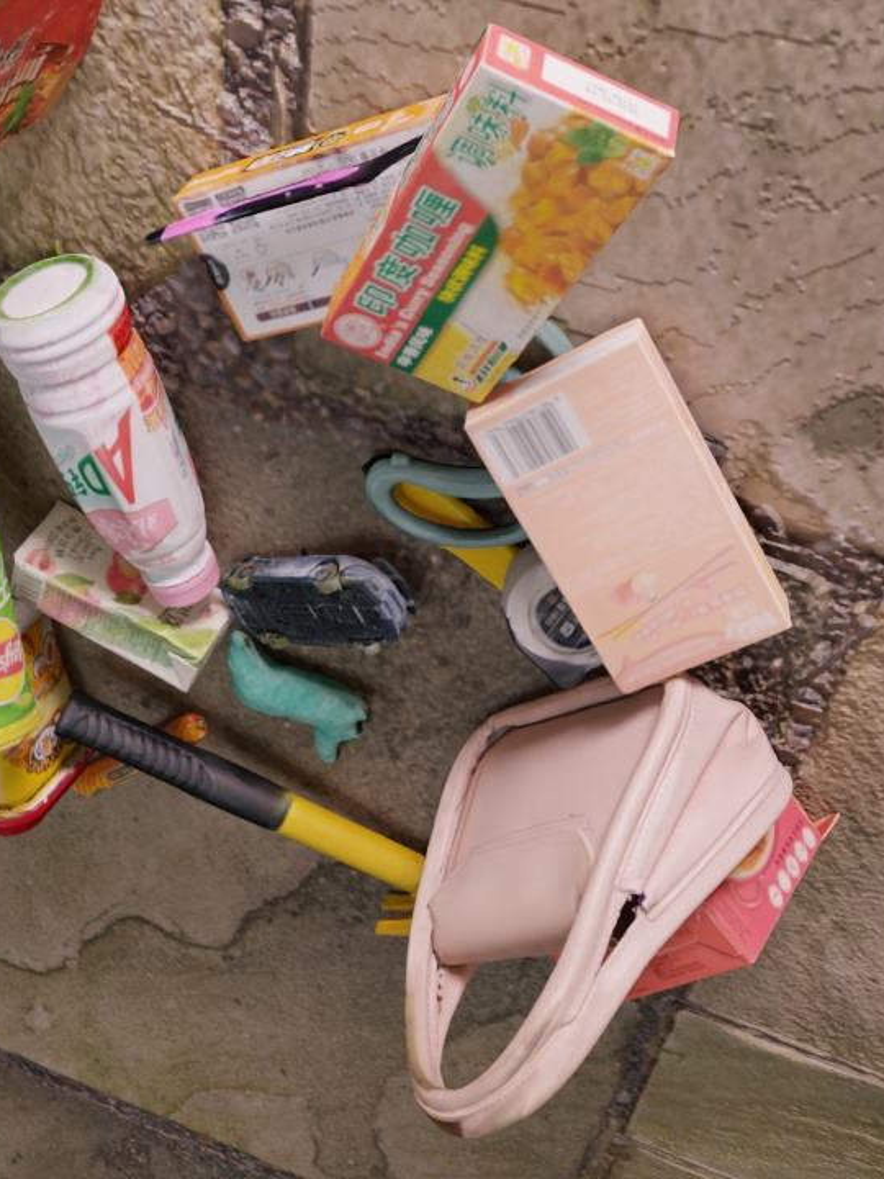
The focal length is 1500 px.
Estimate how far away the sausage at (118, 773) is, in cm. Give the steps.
Endpoints: (72, 789), (206, 719)
Physical size ~ 10.1 cm
Size in pixels = sqrt((206 - 72)**2 + (789 - 719)**2) = 151 px
Depth = focal length * physical size / size in pixels = 1500 * 10.1 / 151 = 100.3 cm
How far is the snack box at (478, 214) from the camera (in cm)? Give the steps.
Endpoints: (593, 71), (414, 377)
Physical size ~ 13.7 cm
Size in pixels = sqrt((593 - 414)**2 + (377 - 71)**2) = 355 px
Depth = focal length * physical size / size in pixels = 1500 * 13.7 / 355 = 57.9 cm
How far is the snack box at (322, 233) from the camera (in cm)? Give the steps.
Endpoints: (173, 199), (441, 109)
Physical size ~ 12.1 cm
Size in pixels = sqrt((441 - 173)**2 + (199 - 109)**2) = 283 px
Depth = focal length * physical size / size in pixels = 1500 * 12.1 / 283 = 64.1 cm
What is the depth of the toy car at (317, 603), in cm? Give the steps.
Endpoints: (221, 593), (415, 606)
Physical size ~ 10.5 cm
Size in pixels = sqrt((415 - 221)**2 + (606 - 593)**2) = 194 px
Depth = focal length * physical size / size in pixels = 1500 * 10.5 / 194 = 81.2 cm
